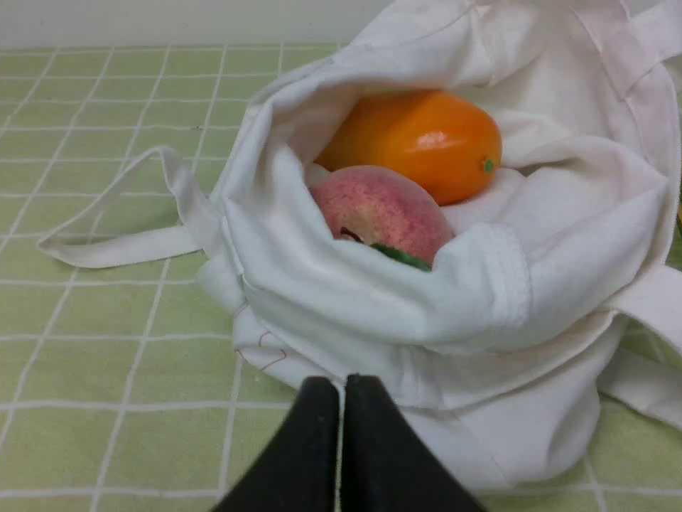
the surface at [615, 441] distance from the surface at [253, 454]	149 mm
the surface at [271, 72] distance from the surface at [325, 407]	467 mm
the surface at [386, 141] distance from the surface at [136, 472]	179 mm
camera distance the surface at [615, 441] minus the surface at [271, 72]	-263 mm
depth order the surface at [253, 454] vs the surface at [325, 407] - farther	the surface at [253, 454]
